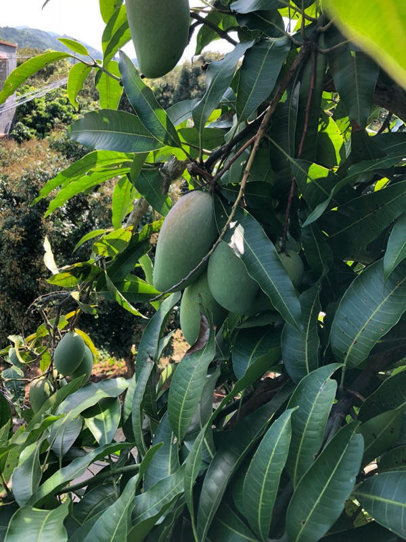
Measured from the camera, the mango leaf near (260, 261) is 75cm away.
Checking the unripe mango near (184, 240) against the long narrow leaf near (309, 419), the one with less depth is the long narrow leaf.
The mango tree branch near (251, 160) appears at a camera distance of 74cm.
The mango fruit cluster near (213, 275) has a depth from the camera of 78cm.
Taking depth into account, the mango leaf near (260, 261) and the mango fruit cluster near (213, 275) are 7cm apart.
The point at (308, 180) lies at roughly 79cm from the camera.
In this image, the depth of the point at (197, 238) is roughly 81cm.
